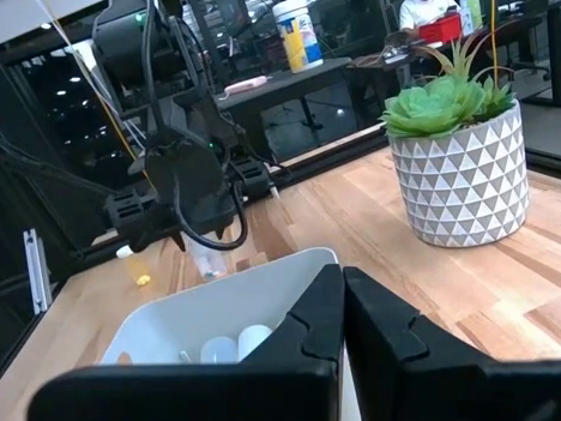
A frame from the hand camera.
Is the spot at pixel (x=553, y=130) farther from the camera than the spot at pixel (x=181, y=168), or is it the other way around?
The spot at pixel (x=553, y=130).
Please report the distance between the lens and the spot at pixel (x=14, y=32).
331.3 centimeters or so.
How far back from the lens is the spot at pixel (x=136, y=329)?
Depth: 35.7 centimeters.
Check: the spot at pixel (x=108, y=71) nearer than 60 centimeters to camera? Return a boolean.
true
